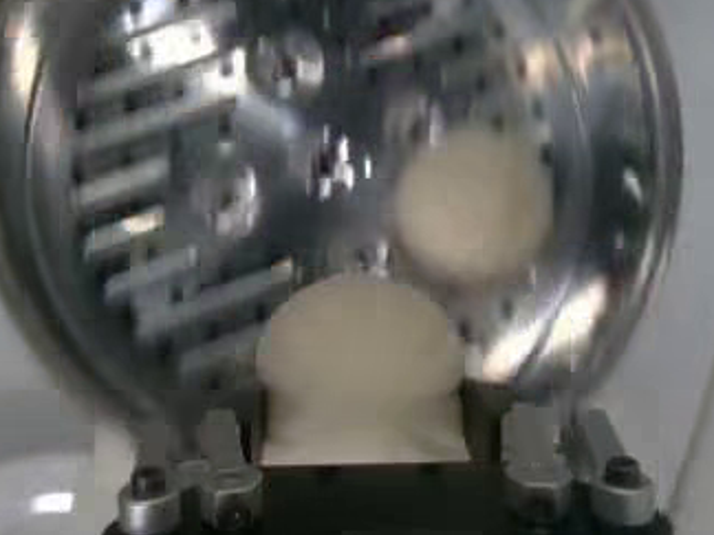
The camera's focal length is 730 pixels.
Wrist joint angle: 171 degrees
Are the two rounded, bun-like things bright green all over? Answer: No, they are a pale cream colour
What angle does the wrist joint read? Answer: 171 degrees
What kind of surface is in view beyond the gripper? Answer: A shiny round tray with holes
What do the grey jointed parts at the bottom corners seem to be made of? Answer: They seem to be made of metal.
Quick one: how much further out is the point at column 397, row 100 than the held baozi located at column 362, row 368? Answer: about 137 mm
